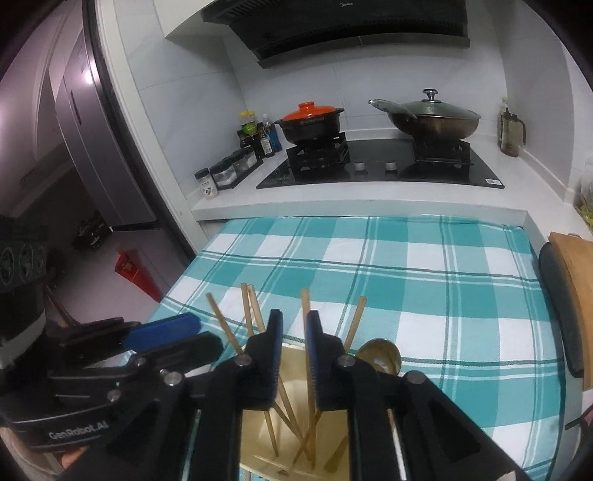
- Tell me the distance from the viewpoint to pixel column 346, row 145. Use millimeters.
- 781 mm
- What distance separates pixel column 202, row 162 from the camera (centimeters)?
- 78.2 cm
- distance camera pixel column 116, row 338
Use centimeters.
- 12.0 cm
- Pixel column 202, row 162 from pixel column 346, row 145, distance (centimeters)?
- 56.0 cm
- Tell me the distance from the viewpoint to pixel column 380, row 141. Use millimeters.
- 789 mm
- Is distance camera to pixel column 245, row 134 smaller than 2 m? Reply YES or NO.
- YES
